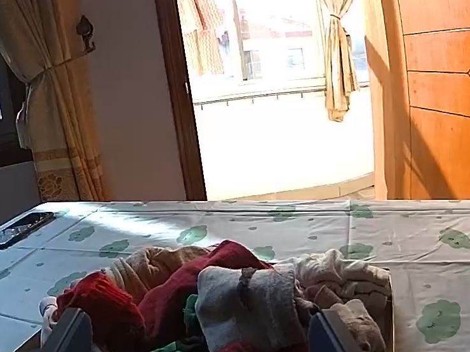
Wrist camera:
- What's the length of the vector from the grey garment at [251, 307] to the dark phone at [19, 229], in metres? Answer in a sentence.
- Measured in 3D, the distance from the grey garment at [251, 307] to the dark phone at [19, 229] is 0.619 m.
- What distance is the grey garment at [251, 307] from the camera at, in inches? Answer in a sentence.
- The range from the camera to the grey garment at [251, 307] is 9.8 in.
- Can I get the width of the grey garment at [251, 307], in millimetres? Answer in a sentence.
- A gripper closing on the grey garment at [251, 307] needs an opening of about 51 mm.
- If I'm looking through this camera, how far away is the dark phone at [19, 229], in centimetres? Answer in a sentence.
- From the lens, the dark phone at [19, 229] is about 72.7 cm away.
